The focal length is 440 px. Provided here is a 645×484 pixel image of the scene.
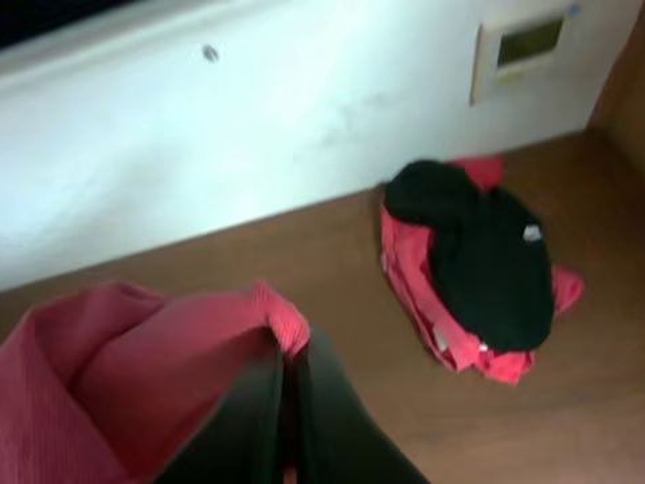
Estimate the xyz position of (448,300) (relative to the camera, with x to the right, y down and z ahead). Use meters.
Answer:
(0.166, 0.078, 0.594)

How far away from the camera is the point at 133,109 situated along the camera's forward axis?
56.3 cm

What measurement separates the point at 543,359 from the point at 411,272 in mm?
202

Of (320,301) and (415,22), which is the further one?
(320,301)

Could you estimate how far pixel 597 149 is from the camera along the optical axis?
0.760 m

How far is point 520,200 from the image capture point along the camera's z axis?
730 mm

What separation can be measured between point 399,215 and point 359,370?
248 millimetres

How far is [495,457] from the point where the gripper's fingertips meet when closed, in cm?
54.3

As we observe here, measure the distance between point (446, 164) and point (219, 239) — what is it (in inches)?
16.51

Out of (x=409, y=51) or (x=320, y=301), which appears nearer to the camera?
(x=409, y=51)

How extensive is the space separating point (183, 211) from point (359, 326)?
35.7cm

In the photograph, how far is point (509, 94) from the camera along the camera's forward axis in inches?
27.01

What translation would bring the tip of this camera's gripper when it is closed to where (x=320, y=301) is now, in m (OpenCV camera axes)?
(0.003, 0.060, 0.597)

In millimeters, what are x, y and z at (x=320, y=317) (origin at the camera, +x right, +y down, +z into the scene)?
(-4, 117, 675)

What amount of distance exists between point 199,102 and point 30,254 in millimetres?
453

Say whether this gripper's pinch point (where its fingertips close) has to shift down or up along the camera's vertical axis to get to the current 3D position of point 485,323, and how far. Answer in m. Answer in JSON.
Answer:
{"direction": "down", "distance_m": 0.070}

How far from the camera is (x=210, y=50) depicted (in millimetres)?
523

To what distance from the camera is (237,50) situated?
0.530 metres

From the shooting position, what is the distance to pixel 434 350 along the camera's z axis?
1.980 feet

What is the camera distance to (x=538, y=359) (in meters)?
0.594

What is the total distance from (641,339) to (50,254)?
3.045 ft

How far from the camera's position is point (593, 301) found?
2.048ft

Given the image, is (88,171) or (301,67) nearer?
(301,67)

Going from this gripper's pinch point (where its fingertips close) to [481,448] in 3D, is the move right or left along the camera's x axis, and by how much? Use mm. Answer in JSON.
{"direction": "right", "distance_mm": 202}

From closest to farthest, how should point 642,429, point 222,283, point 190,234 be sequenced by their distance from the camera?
point 642,429 < point 222,283 < point 190,234

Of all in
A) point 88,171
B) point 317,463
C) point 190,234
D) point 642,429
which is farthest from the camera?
point 190,234

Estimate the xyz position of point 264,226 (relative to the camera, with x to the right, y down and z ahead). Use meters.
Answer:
(-0.108, -0.028, 0.791)
